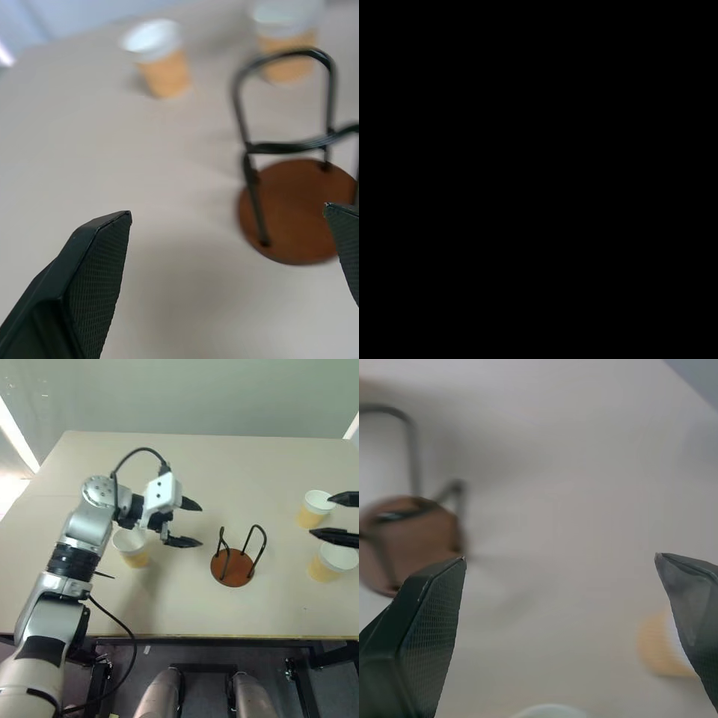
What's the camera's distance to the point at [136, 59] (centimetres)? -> 37cm
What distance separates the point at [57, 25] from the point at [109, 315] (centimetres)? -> 93cm
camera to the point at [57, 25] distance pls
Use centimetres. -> 82cm
